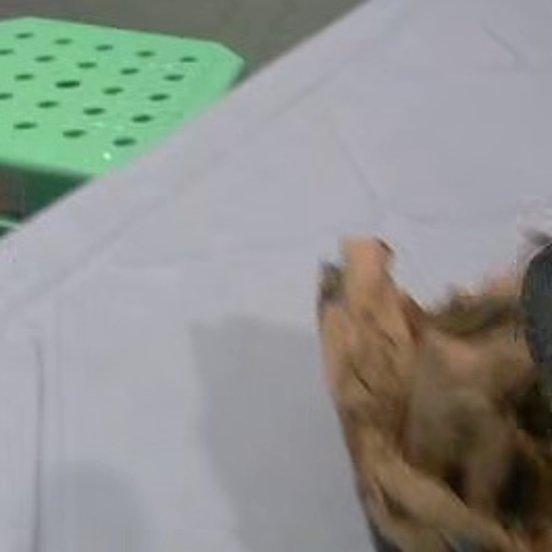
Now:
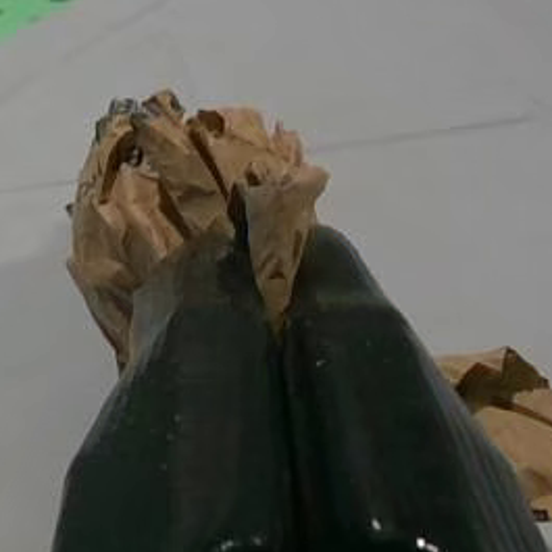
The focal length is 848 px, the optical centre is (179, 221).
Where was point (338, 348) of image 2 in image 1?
on the gripper
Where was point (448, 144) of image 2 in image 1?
out of view
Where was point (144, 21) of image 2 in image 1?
[302, 107]
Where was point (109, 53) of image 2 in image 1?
[278, 135]
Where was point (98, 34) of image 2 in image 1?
[265, 119]
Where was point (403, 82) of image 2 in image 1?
[537, 159]
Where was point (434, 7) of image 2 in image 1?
out of view
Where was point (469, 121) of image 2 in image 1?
out of view
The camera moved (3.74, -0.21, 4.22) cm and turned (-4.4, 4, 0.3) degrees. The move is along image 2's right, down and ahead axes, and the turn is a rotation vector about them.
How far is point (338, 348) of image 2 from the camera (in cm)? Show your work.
Match in image 1: it moves with the camera, so can't triangulate
Estimated depth: about 7.0 cm
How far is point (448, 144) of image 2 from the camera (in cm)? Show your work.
Match in image 1: out of view, so can't triangulate
Estimated depth: about 24.9 cm
